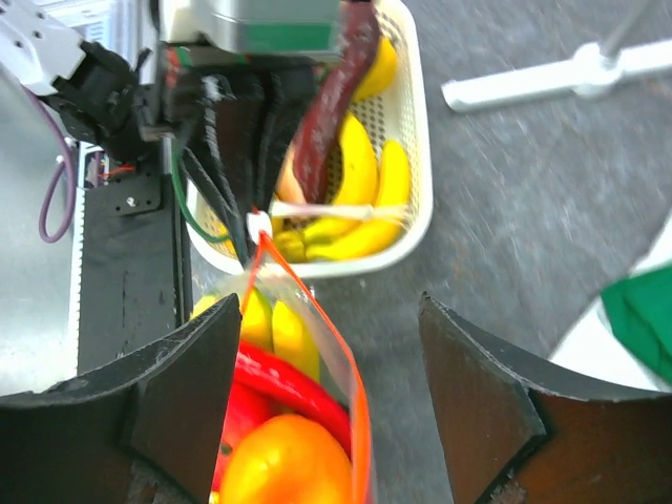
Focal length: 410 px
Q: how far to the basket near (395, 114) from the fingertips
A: The distance separating the basket near (395, 114) from the fingertips is 42.1 centimetres.
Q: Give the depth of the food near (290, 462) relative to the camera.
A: The food near (290, 462) lies at roughly 22.2 centimetres from the camera.
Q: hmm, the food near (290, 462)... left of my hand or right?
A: To bring the tool in line with the food near (290, 462), nudge it left.
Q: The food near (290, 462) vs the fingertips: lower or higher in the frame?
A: The food near (290, 462) is lower in the frame.
